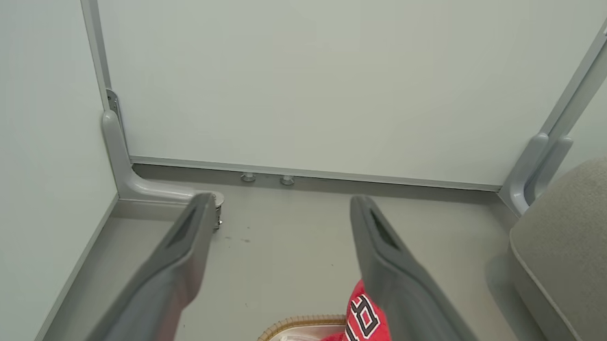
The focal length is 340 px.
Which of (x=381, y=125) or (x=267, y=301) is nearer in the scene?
(x=267, y=301)

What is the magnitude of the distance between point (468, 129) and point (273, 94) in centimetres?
45.2

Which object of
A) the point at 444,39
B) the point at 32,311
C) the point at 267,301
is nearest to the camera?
the point at 32,311

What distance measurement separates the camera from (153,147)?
731 millimetres

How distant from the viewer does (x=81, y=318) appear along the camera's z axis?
50.0cm

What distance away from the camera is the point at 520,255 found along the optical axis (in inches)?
24.69

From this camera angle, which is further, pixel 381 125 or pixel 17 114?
pixel 381 125

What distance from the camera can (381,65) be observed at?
68.6 centimetres

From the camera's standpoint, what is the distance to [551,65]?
72.4 centimetres

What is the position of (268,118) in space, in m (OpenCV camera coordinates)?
(-0.075, -0.114, 0.724)

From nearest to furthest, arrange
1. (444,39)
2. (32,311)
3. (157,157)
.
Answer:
(32,311) → (444,39) → (157,157)

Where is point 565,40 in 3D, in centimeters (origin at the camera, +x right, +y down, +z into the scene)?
(51.8, -25.7, 69.7)

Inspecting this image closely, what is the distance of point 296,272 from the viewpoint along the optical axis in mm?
656

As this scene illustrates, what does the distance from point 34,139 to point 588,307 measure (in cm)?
78.3

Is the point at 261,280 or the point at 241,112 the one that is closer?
the point at 261,280

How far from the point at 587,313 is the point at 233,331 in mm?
534

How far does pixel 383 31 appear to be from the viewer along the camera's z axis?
649 mm

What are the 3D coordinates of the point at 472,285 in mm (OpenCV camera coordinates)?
(349, 238, 706)

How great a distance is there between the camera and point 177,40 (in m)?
0.611

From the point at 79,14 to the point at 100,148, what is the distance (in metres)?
0.210

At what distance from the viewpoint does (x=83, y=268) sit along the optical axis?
0.574 meters

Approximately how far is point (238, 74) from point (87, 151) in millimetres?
314

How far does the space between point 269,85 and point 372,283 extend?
2.084ft
